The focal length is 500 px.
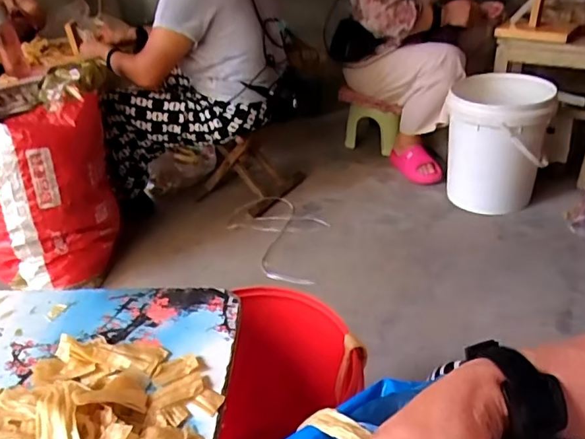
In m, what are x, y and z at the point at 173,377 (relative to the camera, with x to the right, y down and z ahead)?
(-0.114, 0.151, 0.478)

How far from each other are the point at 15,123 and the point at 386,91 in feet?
3.409

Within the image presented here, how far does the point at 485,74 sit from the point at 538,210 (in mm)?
413

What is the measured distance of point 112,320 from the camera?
0.557 metres

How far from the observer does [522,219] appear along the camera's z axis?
4.638 feet

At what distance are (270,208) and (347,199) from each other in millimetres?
240

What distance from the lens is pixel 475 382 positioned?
30.2 centimetres

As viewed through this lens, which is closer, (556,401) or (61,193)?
(556,401)

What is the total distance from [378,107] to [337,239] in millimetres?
523

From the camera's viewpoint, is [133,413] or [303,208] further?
[303,208]

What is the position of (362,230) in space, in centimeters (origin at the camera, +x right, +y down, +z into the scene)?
(20.1, 3.2, 144.6)

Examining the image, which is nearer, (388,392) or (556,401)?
(556,401)

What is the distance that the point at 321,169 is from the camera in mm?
1712

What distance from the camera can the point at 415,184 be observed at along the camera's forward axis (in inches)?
62.58

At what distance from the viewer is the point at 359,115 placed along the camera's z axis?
1.724 meters

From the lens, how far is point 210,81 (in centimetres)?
130.3

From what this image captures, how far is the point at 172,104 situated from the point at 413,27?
69.4cm

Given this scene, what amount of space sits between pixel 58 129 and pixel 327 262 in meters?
0.719

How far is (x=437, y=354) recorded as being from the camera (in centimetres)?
109.4

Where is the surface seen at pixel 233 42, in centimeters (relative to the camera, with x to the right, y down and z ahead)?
(-14.5, -43.7, 124.0)

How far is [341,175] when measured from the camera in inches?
66.22

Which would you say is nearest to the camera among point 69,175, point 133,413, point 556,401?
point 556,401

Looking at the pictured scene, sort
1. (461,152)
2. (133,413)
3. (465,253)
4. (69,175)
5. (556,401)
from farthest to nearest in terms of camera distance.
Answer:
1. (461,152)
2. (465,253)
3. (69,175)
4. (133,413)
5. (556,401)
